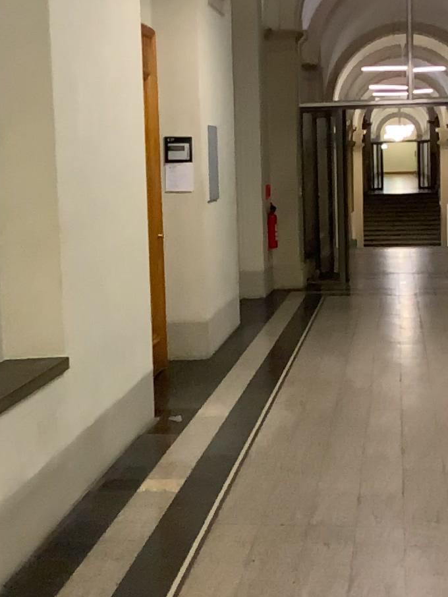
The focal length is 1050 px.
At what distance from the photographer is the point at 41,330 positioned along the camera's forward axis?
184 inches

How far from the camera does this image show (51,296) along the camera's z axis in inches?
184

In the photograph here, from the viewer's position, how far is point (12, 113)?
454 centimetres

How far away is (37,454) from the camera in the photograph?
175 inches
